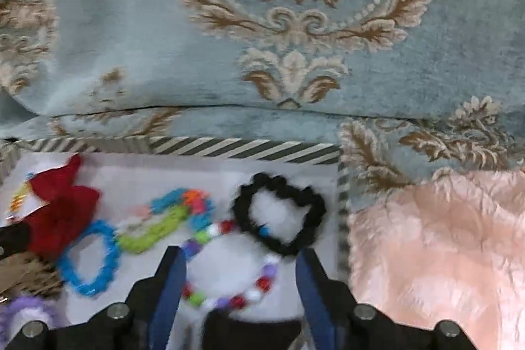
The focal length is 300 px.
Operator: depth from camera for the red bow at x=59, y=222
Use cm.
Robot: 19.7
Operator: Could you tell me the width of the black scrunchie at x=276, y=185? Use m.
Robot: 0.061
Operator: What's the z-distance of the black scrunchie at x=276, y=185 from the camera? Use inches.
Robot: 8.3
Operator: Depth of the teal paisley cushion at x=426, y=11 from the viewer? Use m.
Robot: 0.160
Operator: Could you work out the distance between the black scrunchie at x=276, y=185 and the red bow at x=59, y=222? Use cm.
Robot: 16.9
